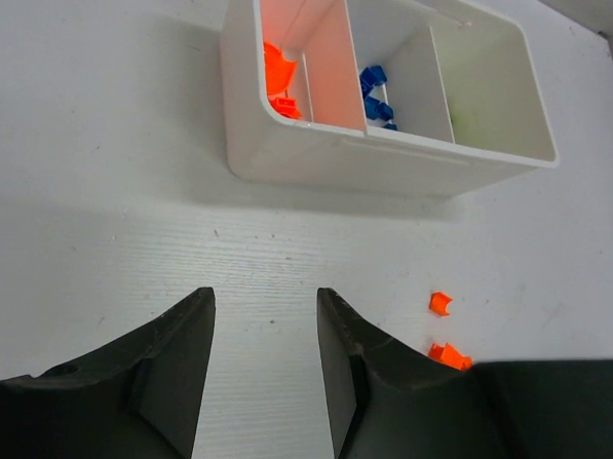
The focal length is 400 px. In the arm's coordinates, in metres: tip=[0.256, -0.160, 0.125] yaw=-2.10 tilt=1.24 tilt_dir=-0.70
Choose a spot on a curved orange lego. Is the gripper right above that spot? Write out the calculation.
Curved orange lego: pixel (280, 69)
Where the gripper would land: (194, 332)
Gap right in the picture ≈ 0.049 m
Gap up in the picture ≈ 0.205 m
Picture right, in the arm's axes = (cos(yaw), sin(yaw)) = (cos(-2.10), sin(-2.10)) = (-0.505, -0.863)
Picture up, in the arm's axes = (-sin(yaw), cos(yaw)) = (0.863, -0.505)
Move = gap right × picture right + gap up × picture up = 0.049 × (-0.505, -0.863) + 0.205 × (0.863, -0.505) = (0.152, -0.146) m
Target = tip + move = (0.256, -0.160) + (0.152, -0.146) = (0.408, -0.306) m
Length of the move = √(0.152² + (-0.146)²) = 0.211 m
Lined up (within 0.02 m)? 0.211 ≥ 0.02, so no
